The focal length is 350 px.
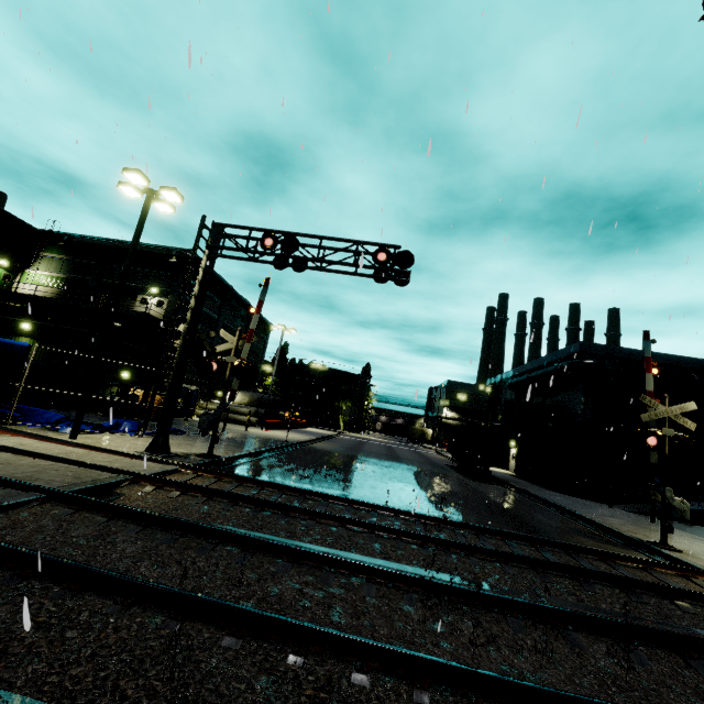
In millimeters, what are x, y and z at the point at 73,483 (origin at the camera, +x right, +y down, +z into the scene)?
(-5938, 2799, 7496)

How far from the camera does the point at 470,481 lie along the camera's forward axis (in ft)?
78.5

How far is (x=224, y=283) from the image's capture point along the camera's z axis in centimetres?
3619

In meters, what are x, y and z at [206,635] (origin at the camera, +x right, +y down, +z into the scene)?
(-1.54, 2.99, 3.71)

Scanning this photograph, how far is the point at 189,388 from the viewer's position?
3250 centimetres

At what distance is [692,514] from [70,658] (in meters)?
28.7

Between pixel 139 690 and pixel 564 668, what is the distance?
4755 mm

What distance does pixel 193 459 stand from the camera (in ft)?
41.3

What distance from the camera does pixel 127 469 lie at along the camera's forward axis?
9516mm

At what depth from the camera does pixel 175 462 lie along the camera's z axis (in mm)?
10852

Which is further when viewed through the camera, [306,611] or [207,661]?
[306,611]

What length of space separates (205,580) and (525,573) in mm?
6415

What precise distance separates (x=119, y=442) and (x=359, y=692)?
13.3 m

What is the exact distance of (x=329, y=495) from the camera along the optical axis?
10.4 metres

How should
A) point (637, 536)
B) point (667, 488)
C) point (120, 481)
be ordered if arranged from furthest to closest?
point (637, 536) → point (667, 488) → point (120, 481)

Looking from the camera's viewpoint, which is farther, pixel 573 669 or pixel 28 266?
pixel 28 266

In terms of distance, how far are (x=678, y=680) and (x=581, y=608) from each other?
1941 mm

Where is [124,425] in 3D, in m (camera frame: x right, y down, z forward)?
(-11.01, 3.55, 17.06)

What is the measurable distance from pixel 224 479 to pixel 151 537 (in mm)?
4884

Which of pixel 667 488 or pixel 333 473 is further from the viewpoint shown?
pixel 333 473

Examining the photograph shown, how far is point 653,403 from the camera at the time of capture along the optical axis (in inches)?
498

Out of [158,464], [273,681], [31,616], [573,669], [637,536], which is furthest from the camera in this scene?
[637,536]

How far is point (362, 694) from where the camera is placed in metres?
3.32
